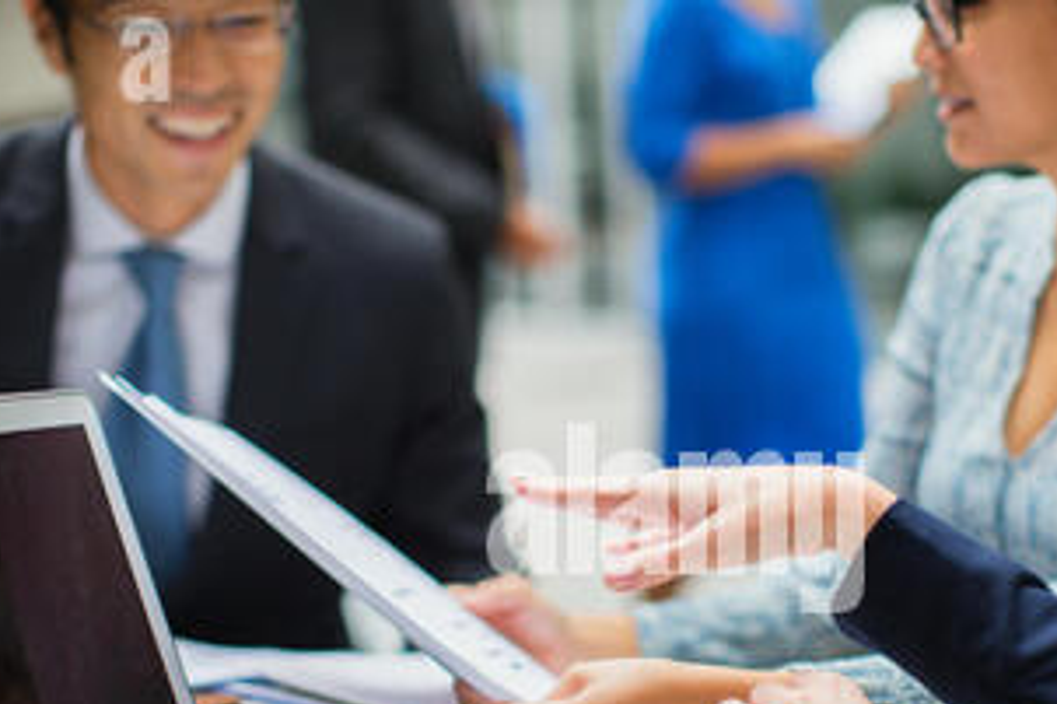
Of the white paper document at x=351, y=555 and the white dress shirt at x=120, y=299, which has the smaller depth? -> the white paper document
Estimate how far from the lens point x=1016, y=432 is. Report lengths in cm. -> 157.2 cm
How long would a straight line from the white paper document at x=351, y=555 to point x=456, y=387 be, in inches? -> 20.4 in
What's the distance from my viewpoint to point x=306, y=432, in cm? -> 168.6 cm
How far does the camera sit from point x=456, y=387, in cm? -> 178.6 cm
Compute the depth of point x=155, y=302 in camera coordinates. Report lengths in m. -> 1.625 m
